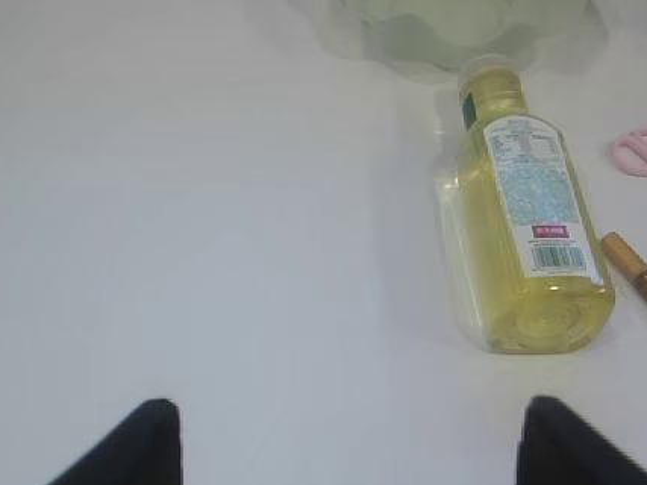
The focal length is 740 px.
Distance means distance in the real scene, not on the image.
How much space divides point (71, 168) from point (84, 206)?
3.5cm

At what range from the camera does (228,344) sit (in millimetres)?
406

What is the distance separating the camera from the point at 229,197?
47.3 cm

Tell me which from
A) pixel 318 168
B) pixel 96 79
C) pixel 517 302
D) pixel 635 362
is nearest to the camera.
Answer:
pixel 517 302

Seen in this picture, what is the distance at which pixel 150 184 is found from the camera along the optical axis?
0.478m

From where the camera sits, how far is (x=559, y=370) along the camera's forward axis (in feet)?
1.327

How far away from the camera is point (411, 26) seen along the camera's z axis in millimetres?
536

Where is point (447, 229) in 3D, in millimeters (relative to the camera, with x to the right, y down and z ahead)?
(78, -8, 465)

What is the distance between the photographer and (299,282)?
1.425 ft

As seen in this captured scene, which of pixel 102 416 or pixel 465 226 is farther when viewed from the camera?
pixel 465 226

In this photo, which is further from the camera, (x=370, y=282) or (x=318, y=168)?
(x=318, y=168)

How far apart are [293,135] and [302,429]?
0.707 ft

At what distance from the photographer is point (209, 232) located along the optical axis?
0.455 m

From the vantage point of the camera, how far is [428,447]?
37.3 cm

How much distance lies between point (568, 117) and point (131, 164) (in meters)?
0.309

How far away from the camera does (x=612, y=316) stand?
429 millimetres

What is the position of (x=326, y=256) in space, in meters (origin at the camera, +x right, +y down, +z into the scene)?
(0.002, 0.009, 0.447)

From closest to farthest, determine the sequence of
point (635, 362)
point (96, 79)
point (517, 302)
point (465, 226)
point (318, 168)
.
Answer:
point (517, 302) < point (635, 362) < point (465, 226) < point (318, 168) < point (96, 79)

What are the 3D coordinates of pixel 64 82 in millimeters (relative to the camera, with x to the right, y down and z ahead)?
(-183, -113, 535)

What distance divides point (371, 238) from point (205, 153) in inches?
5.07

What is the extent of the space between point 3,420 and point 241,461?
0.394ft

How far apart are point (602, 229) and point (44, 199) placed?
1.145ft

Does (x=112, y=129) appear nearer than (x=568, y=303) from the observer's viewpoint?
No
